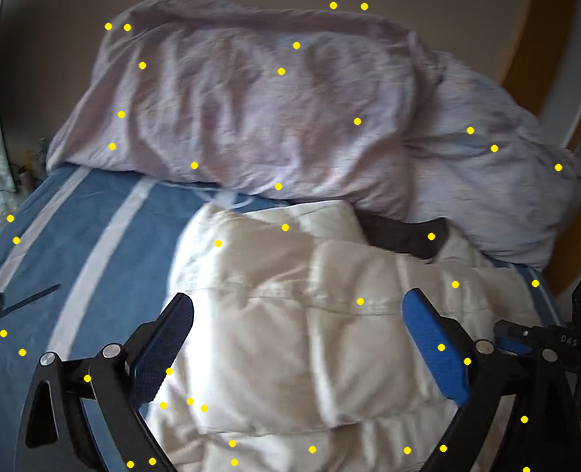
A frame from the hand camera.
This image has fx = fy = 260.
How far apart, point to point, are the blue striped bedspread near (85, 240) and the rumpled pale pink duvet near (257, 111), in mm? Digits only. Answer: 276
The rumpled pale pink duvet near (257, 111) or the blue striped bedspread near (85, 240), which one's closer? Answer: blue striped bedspread
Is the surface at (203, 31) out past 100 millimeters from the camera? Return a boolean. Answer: True
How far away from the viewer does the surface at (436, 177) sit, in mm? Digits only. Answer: 395
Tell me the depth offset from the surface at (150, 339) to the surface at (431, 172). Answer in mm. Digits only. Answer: 322
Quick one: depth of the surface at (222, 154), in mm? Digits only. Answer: 335
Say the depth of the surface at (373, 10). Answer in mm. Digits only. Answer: 329
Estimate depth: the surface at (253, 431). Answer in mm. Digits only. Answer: 143
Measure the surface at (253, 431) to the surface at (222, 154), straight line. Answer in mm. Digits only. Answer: 315
